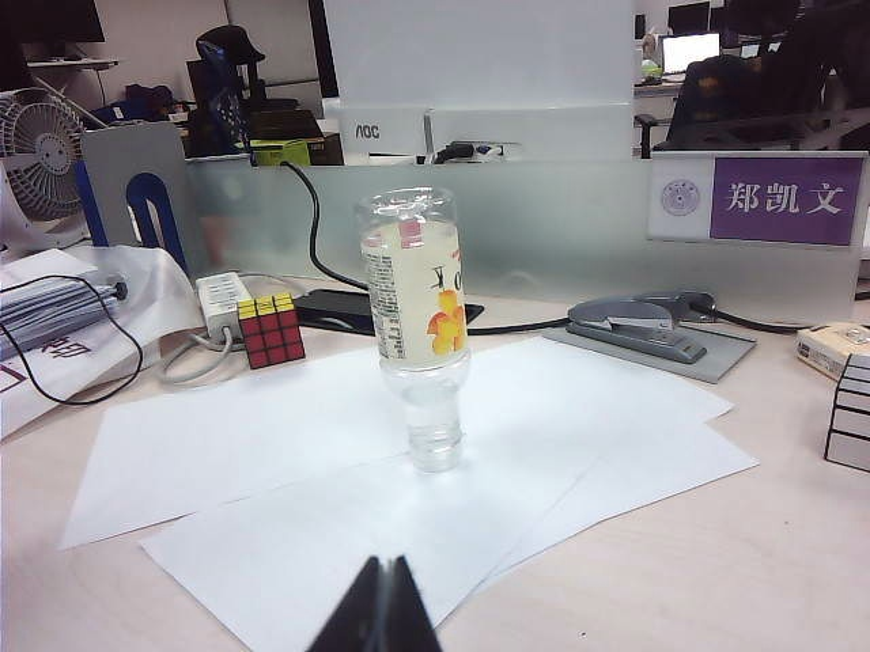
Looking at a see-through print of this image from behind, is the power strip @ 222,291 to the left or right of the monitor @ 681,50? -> right
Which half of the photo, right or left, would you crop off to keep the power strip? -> right
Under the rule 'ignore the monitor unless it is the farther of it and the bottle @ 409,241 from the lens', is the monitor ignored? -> no
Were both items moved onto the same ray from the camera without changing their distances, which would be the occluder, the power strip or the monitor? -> the power strip
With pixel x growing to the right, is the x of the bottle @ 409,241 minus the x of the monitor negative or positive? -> negative
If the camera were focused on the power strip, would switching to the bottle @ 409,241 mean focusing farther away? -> no
